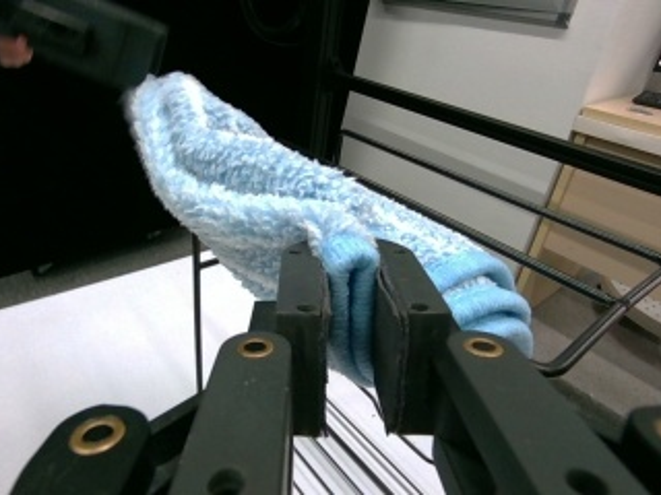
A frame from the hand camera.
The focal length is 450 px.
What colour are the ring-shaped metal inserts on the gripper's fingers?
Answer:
The ring-shaped inserts are a brass or gold colour.
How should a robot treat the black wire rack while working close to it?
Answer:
Move slowly and avoid snagging its bars
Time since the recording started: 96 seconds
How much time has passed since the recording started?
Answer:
96 seconds have passed since the recording started.
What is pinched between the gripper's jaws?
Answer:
A fluffy cloth item
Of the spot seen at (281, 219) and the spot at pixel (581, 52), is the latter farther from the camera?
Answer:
yep
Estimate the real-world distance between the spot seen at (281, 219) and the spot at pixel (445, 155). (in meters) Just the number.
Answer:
1.50
